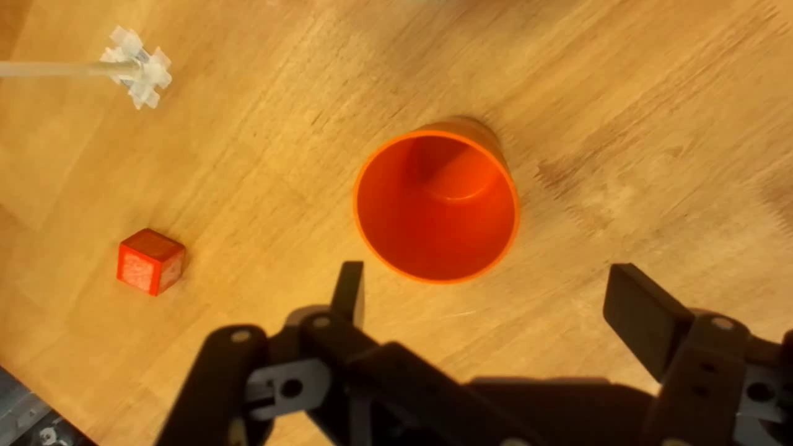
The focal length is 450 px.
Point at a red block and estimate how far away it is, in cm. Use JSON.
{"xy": [150, 253], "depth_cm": 34.8}
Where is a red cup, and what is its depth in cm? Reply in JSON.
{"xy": [436, 208], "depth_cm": 28.6}
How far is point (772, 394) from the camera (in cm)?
11.2
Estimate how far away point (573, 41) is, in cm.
24.2
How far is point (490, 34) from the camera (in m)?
0.250
